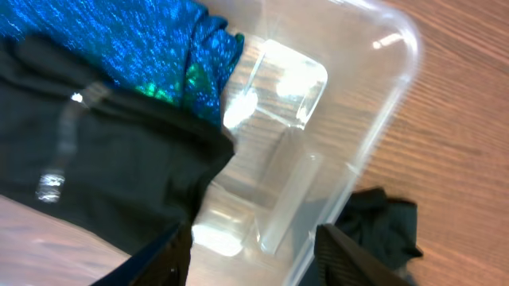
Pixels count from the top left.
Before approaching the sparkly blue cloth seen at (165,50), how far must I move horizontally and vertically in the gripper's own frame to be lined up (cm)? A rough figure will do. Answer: You'd move 8cm to the left and 5cm up.
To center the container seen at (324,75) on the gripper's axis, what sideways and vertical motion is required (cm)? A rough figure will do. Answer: You'd go 8cm to the right and 2cm up.
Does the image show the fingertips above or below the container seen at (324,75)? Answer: In the image, the fingertips are below the container seen at (324,75).
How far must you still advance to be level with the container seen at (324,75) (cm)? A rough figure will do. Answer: 21cm from the fingertips.
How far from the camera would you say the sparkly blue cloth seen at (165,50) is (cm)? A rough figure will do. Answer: That's 22cm.
